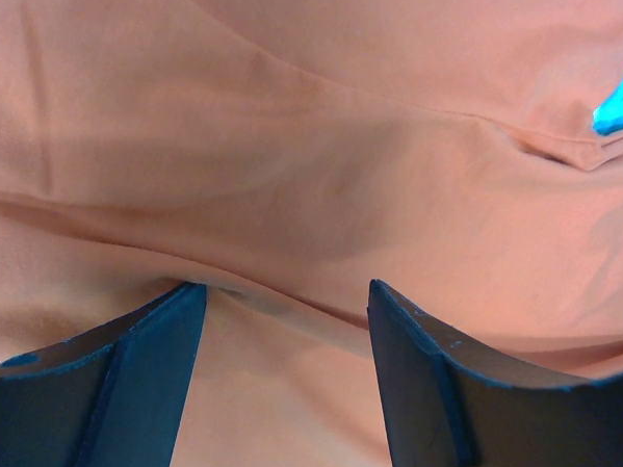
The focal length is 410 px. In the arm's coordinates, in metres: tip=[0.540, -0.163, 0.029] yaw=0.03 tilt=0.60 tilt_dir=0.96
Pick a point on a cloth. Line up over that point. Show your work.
Cloth: at (280, 143)
Spot straight below the gripper: (276, 275)
Error right in the image ≈ 0.001 m
Error up in the image ≈ 0.052 m
Image right, in the arm's axes = (cos(yaw), sin(yaw)) = (cos(0.03), sin(0.03)) = (1.000, 0.030)
Image up, in the arm's axes = (-sin(yaw), cos(yaw)) = (-0.030, 1.000)
Move = error right × image right + error up × image up = 0.001 × (1.000, 0.030) + 0.052 × (-0.030, 1.000) = (-0.001, 0.052) m
New position = tip + move = (0.540, -0.163) + (-0.001, 0.052) = (0.539, -0.111) m
Length of the move = √((-0.001)² + 0.052²) = 0.052 m
Lined up before the move (within 0.02 m)? 0.052 ≥ 0.02, so no
